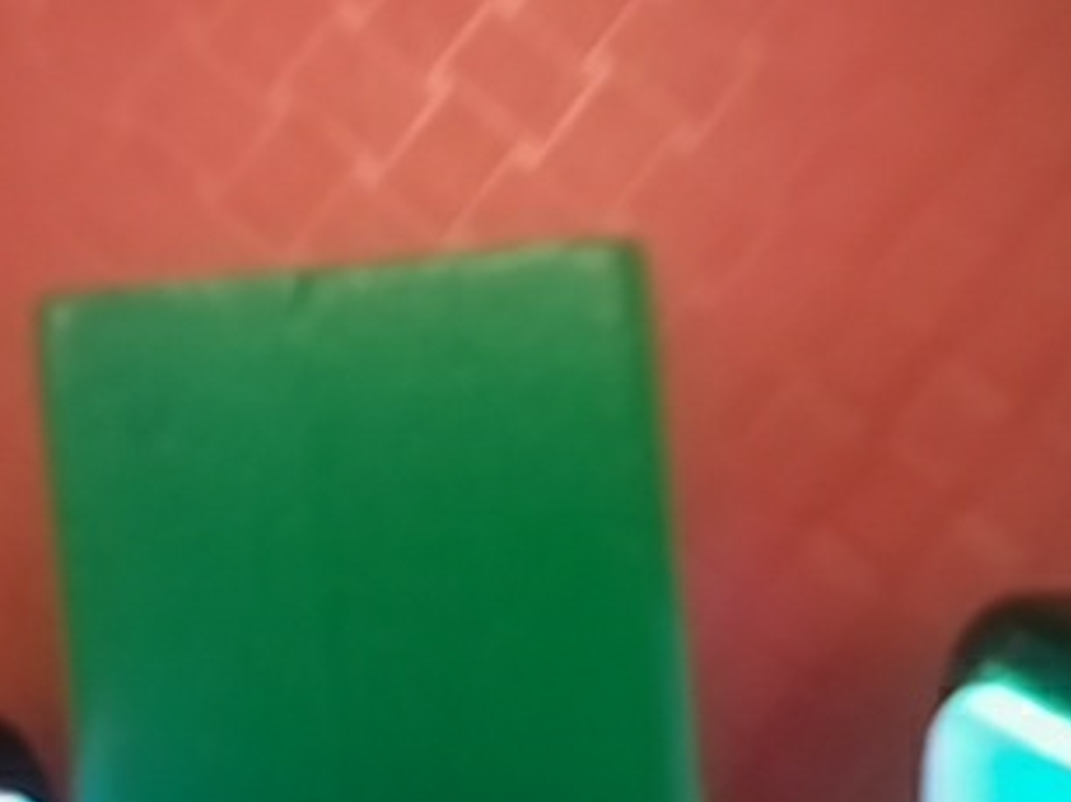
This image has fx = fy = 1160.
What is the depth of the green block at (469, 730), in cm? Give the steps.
Physical size ≈ 2.9 cm
Opposite edges: (78, 766), (688, 711)
Apparent size = √((688 − 78)² + (766 − 711)²) = 612 px
Distance from the camera = focal length × physical size / apparent size = 1160 × 2.9 / 612 = 5.5 cm
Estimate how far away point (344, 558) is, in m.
0.054
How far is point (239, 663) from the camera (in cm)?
5.3
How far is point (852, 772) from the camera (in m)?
0.084
